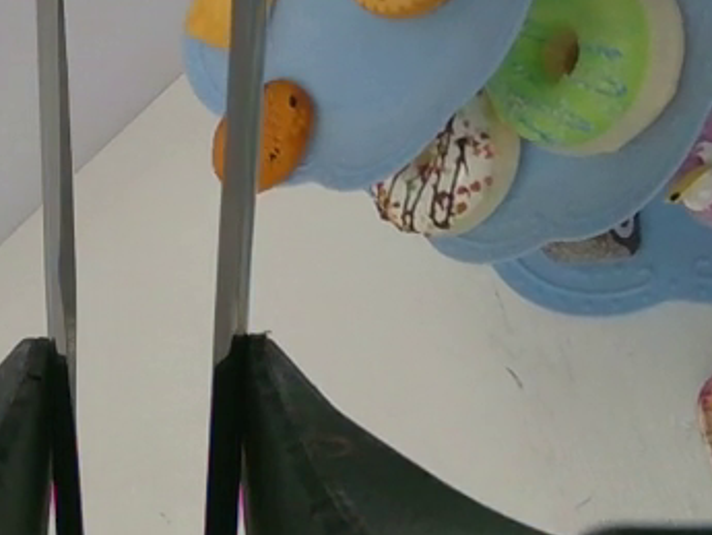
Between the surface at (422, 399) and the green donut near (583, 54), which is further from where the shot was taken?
surface at (422, 399)
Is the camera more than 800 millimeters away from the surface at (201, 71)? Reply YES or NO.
NO.
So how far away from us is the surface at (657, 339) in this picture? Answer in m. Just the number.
0.453
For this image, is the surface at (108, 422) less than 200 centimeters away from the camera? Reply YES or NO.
YES.
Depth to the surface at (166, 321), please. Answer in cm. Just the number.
66.4
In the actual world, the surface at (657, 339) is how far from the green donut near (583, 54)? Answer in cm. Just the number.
18.4
